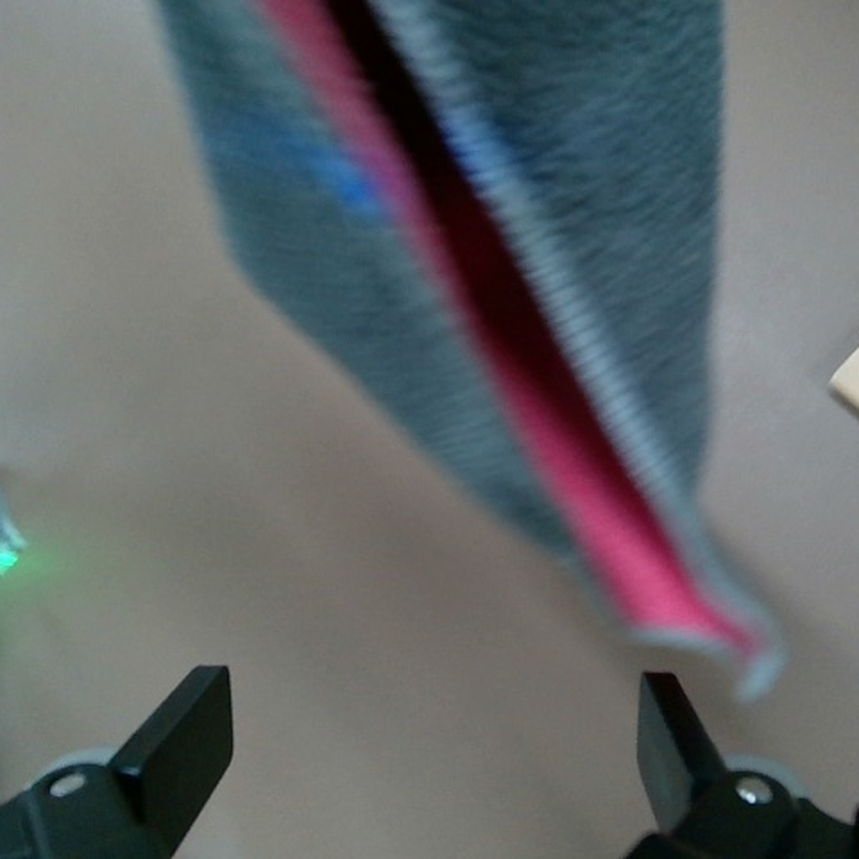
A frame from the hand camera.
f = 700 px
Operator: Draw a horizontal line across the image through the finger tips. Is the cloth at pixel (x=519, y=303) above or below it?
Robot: Above.
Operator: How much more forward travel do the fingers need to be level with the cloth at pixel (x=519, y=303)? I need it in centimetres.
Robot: Roughly 1.0 cm.
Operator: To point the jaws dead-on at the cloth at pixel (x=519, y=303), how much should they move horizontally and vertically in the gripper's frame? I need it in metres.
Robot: Right: 0.019 m, up: 0.090 m.
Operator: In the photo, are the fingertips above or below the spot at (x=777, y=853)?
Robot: Above.
